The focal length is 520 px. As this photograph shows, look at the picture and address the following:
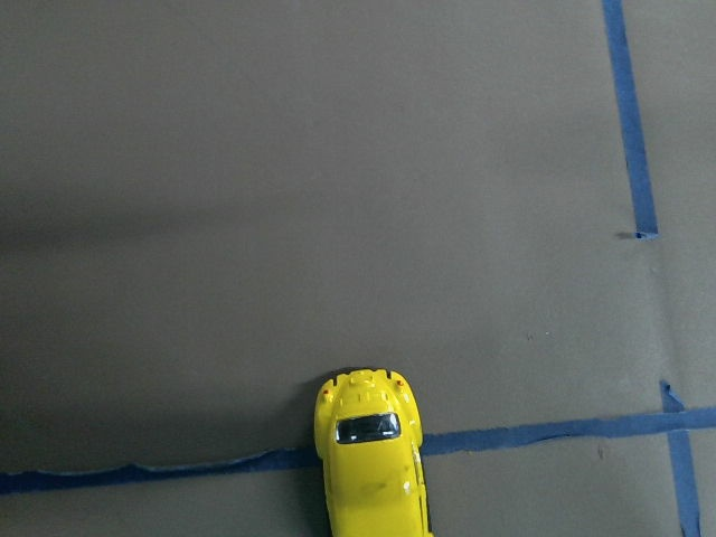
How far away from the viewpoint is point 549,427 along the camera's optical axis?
0.245 meters

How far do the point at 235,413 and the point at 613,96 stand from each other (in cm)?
24.3

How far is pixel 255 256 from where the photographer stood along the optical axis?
9.90 inches

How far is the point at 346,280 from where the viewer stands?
9.87 inches

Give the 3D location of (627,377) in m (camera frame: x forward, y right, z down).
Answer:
(0.247, 0.128, 0.053)

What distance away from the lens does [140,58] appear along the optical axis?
0.854 feet

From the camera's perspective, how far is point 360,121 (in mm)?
258

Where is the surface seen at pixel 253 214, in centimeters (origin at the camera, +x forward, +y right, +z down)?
(25.3, -5.2, -2.6)

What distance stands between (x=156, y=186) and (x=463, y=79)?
6.37 inches

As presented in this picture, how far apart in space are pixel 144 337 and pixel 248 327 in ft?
0.164

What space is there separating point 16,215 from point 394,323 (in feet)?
0.632

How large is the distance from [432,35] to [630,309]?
0.167m

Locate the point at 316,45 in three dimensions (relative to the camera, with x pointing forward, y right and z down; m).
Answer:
(0.261, -0.022, -0.112)

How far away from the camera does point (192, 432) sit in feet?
0.800

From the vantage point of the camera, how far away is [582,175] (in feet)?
0.838

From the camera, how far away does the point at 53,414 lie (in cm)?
24.4

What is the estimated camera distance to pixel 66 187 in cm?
25.4

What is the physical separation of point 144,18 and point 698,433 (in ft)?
1.115
